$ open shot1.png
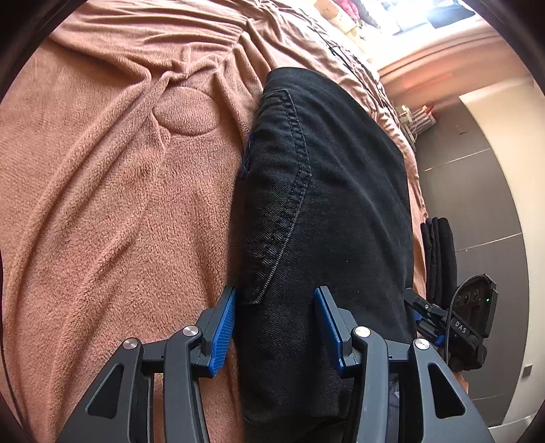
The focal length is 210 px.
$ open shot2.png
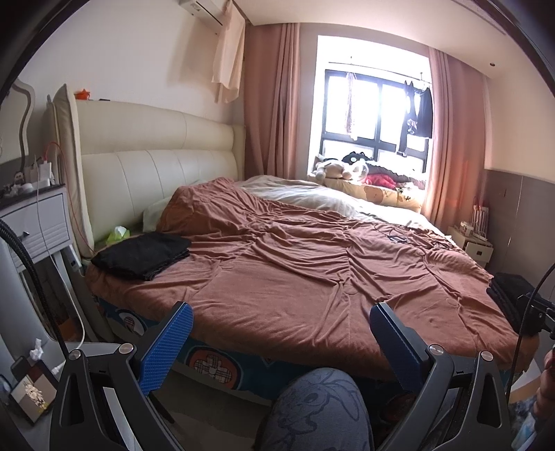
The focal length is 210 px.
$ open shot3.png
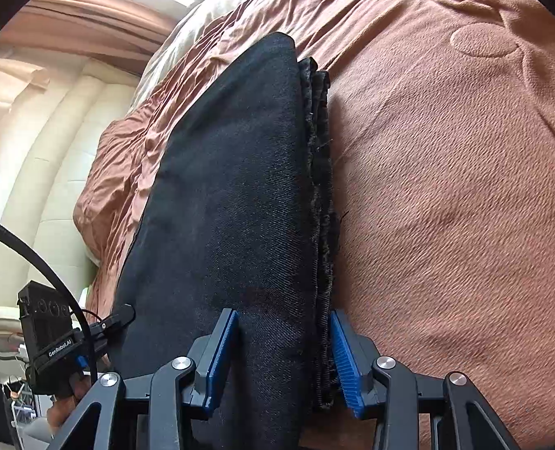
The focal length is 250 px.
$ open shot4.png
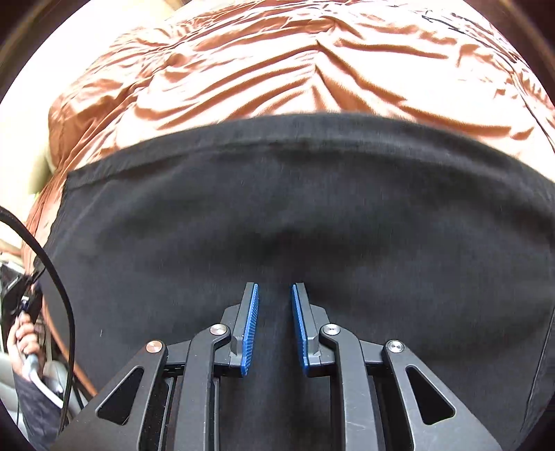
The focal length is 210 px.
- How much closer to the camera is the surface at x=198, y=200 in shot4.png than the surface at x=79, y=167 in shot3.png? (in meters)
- 0.887m
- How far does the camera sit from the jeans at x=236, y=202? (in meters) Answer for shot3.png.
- 0.153m
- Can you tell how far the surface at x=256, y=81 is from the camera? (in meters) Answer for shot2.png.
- 1.688m
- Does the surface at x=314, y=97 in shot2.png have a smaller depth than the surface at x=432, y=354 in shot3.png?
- no
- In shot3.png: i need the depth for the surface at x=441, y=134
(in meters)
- 0.118m
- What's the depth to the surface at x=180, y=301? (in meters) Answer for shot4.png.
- 0.129m
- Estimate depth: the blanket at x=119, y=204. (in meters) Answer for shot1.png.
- 0.085m
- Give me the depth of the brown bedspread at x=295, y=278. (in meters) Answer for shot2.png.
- 0.640m
